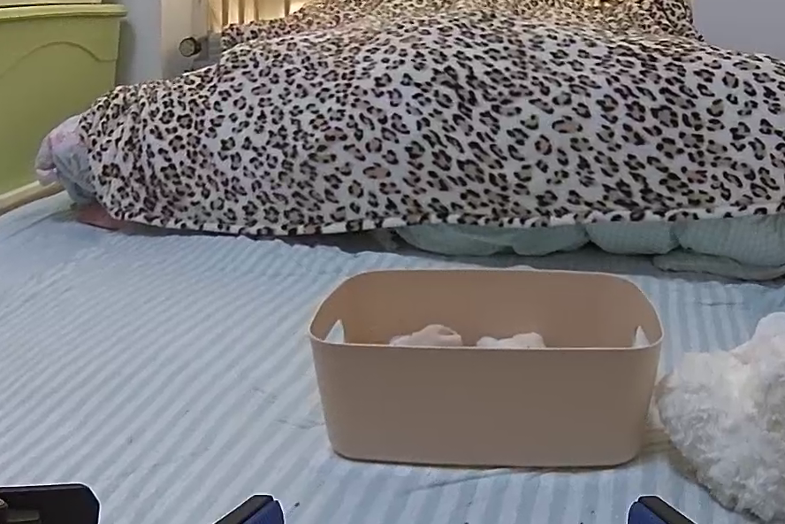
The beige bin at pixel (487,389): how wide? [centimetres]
Just about 27.8 cm.

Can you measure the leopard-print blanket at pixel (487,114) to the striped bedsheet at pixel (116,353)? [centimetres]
I'd say 61.7 cm.

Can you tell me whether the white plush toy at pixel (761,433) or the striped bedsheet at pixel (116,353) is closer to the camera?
Pretty sure it's the white plush toy.

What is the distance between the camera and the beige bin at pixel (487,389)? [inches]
Maybe 20.4 in.

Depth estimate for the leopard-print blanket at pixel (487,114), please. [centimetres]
Close to 94.3 cm.

